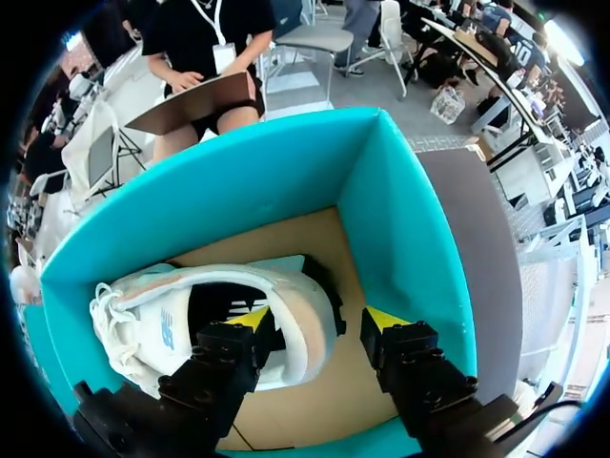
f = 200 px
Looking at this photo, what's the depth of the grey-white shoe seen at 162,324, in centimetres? 8.6 cm
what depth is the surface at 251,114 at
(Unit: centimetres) 48.7 cm
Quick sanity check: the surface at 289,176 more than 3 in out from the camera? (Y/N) Y
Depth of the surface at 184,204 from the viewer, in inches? 4.0 in
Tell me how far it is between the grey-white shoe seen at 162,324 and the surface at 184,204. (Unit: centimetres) 7.7 cm
